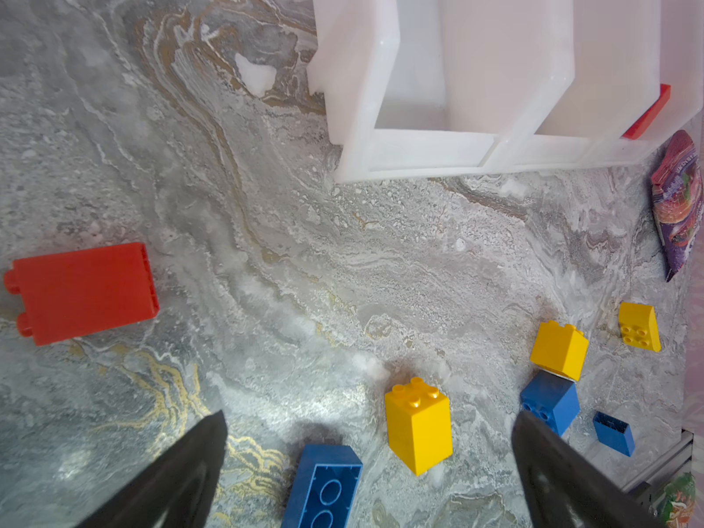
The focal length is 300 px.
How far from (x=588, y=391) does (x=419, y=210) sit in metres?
0.325

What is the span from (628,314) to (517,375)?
0.701 feet

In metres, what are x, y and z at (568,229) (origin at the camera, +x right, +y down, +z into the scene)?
(0.234, -0.035, 0.305)

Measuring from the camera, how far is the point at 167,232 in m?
0.150

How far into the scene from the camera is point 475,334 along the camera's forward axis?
0.250 m

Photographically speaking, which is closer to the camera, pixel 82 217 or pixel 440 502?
pixel 82 217

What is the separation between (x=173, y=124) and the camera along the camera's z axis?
0.148 m

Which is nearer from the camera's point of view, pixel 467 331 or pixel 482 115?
pixel 482 115

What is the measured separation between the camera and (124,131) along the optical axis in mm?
140

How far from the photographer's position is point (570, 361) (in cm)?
26.4

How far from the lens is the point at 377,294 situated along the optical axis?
20.4cm

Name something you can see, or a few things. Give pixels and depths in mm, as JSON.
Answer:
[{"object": "red lego", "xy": [82, 291], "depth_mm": 126}]

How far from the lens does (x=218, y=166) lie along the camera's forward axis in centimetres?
15.7

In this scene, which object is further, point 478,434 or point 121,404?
point 478,434

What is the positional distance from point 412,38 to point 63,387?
0.879ft

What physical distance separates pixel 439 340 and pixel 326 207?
13.2 cm

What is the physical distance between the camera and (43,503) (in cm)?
13.7

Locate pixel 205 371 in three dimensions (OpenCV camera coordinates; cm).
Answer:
(-7.6, 5.2, 16.1)
